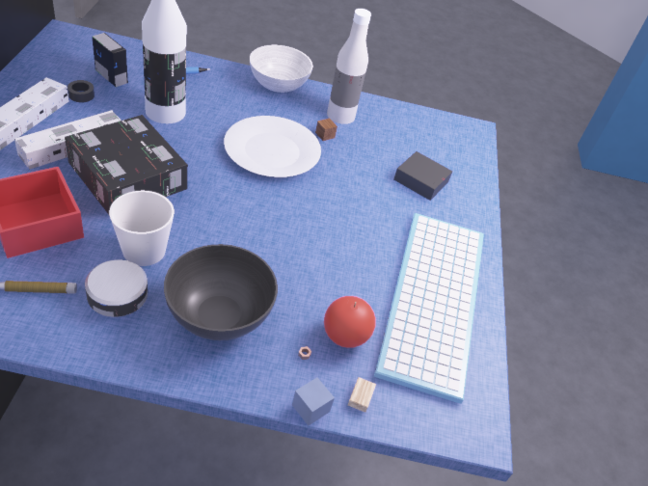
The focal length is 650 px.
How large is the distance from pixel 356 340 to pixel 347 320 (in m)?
0.033

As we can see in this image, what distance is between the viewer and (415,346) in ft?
3.168

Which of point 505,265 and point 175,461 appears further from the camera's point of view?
point 505,265

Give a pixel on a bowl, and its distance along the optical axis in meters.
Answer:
(220,291), 0.993 meters

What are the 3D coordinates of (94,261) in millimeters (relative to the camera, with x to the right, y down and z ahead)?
(-348, 29, 1002)

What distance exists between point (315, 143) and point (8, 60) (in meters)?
0.633

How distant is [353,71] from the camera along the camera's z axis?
126.4cm

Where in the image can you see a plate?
[272,146]

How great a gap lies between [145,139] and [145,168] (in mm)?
76

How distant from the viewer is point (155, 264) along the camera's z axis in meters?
1.017

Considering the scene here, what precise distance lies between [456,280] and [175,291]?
45.2cm

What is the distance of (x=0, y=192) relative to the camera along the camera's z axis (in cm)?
102.5

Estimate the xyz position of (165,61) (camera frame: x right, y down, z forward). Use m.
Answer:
(-0.281, -0.322, 1.163)

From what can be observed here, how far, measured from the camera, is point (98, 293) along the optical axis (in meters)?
0.920

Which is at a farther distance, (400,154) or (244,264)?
(400,154)

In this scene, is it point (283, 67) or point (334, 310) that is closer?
point (334, 310)

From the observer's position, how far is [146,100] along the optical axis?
124.4 cm

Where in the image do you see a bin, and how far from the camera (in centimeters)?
(31,206), 105.4 centimeters

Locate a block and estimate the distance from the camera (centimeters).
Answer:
[362, 394], 89.7 centimeters

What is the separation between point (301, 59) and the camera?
142.1 cm

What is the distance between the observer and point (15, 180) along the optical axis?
102.5 cm
